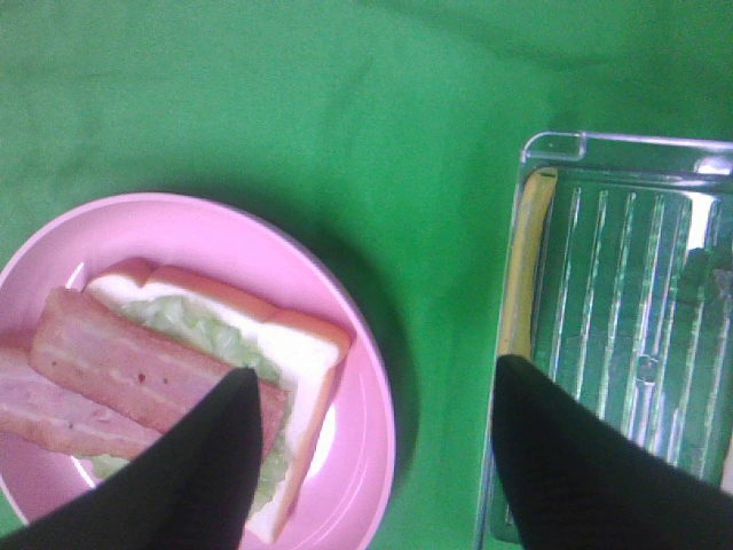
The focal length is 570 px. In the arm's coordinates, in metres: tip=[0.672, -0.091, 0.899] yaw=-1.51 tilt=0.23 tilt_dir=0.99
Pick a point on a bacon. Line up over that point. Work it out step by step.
Bacon: pixel (120, 363)
Where the gripper would land: (420, 248)
Gap right in the image ≈ -0.136 m
Gap up in the image ≈ -0.054 m
Image right, in the arm's axes = (cos(yaw), sin(yaw)) = (cos(-1.51), sin(-1.51)) = (0.061, -0.998)
Image up, in the arm's axes = (-sin(yaw), cos(yaw)) = (0.998, 0.061)
Move = gap right × image right + gap up × image up = -0.136 × (0.061, -0.998) + (-0.054) × (0.998, 0.061) = (-0.062, 0.132) m
Target = tip + move = (0.672, -0.091) + (-0.062, 0.132) = (0.610, 0.041) m
Length of the move = √((-0.062)² + 0.132²) = 0.146 m
Lined up before moving (within 0.02 m)? 0.146 ≥ 0.02, so no
